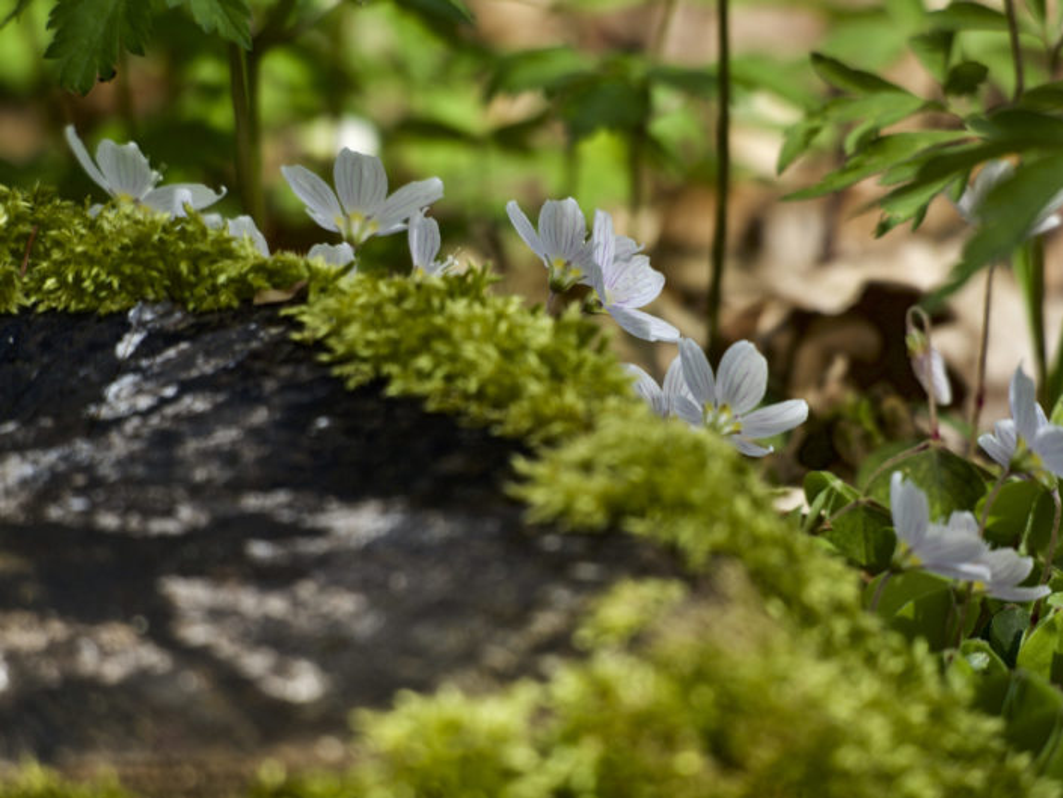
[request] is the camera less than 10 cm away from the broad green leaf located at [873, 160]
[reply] No
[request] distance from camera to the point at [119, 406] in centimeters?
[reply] 20.1
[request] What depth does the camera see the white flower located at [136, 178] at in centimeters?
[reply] 23.3
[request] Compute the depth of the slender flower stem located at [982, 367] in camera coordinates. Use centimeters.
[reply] 27.4
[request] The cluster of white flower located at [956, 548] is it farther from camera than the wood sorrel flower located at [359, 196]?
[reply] No
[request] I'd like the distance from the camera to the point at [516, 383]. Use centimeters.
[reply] 19.8
